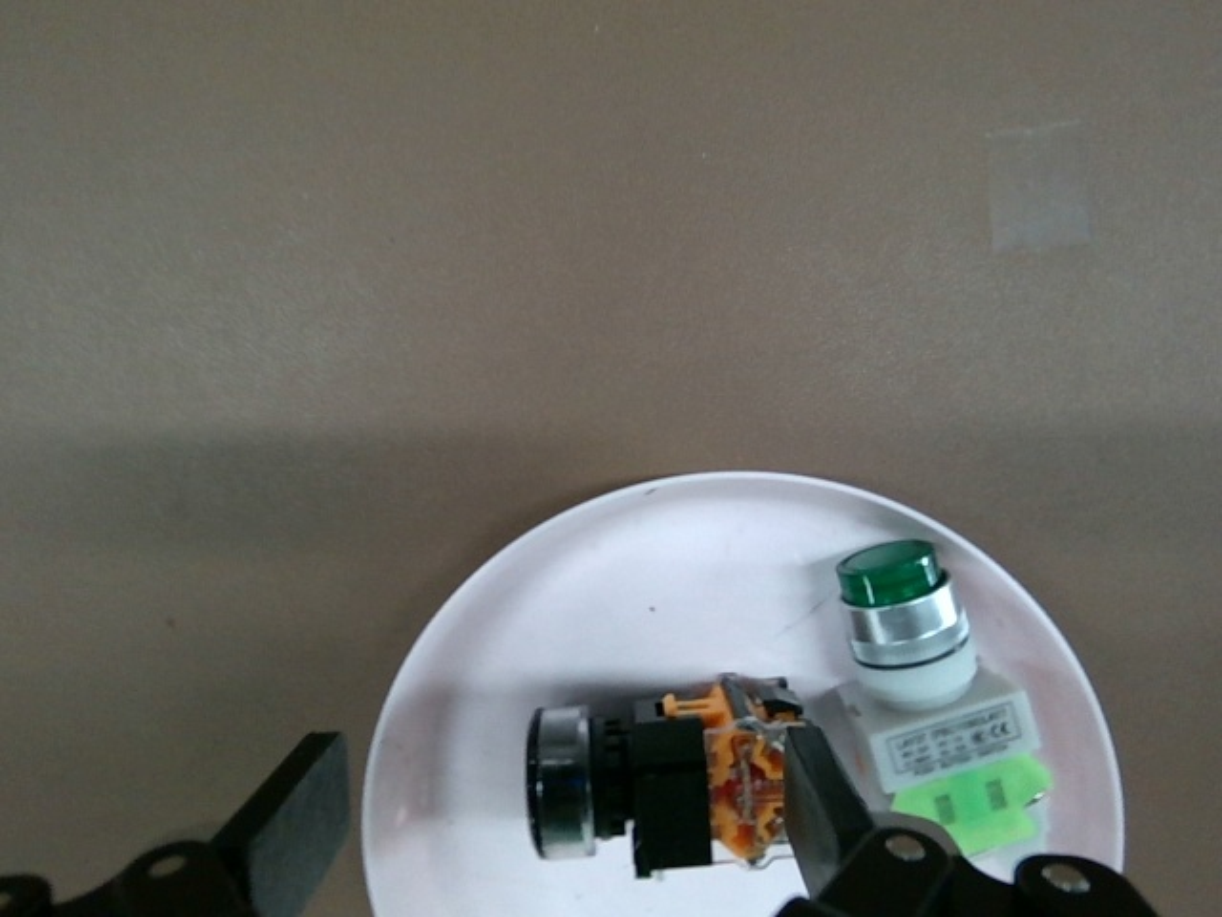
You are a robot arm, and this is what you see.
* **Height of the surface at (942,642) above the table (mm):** 27
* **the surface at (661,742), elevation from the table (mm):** 24
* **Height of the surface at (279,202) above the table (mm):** 0
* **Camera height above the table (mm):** 191
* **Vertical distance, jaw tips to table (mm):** 33
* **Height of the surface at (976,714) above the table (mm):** 28
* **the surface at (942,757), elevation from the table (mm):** 28
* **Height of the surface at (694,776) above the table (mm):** 28
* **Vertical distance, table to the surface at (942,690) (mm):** 27
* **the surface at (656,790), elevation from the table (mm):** 29
